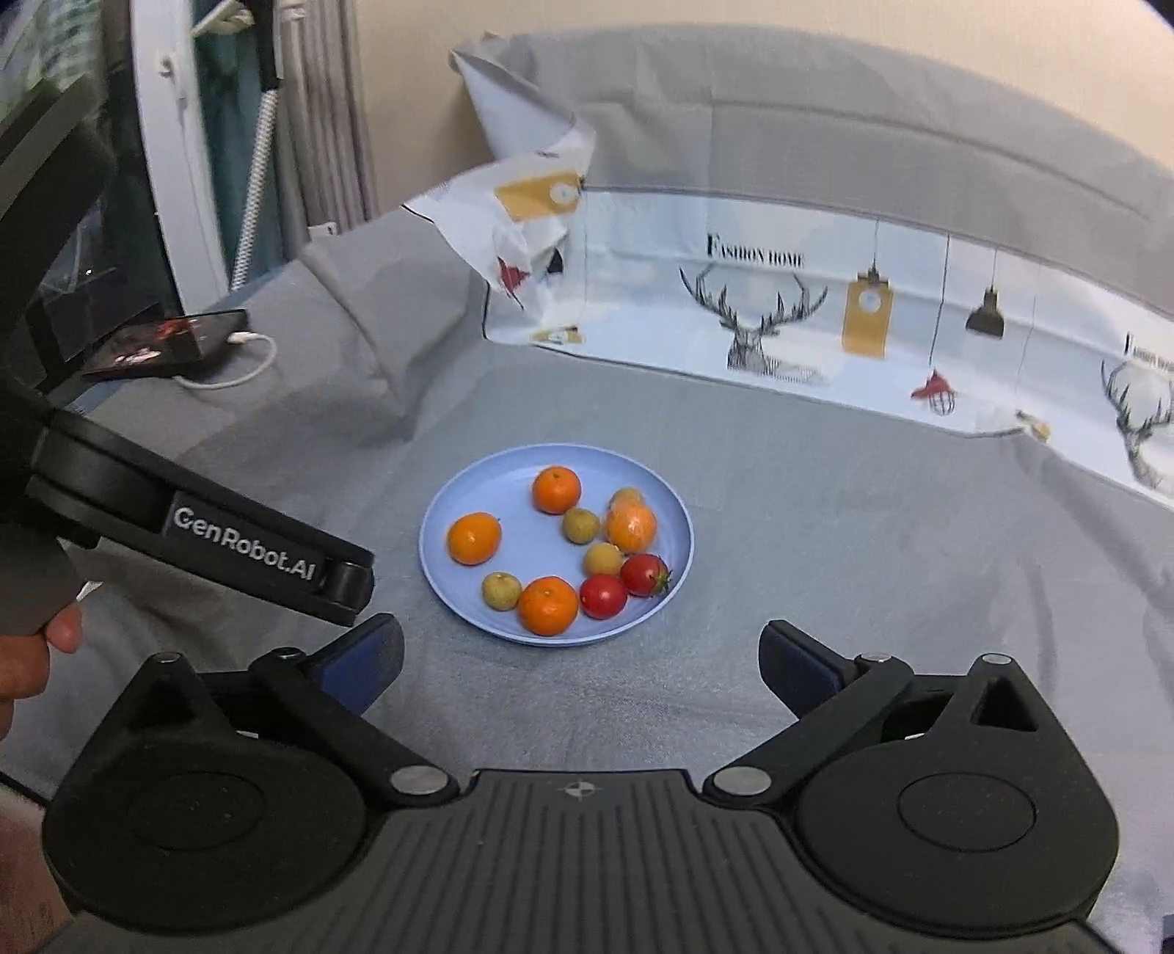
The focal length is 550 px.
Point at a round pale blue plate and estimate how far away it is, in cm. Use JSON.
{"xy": [532, 551], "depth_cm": 38.4}
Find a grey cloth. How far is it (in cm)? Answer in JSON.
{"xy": [931, 548], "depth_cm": 38.2}
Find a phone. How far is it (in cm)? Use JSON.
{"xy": [189, 343], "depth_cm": 30.7}
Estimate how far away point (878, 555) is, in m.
0.38
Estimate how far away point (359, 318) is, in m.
0.41
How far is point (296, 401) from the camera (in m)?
0.35
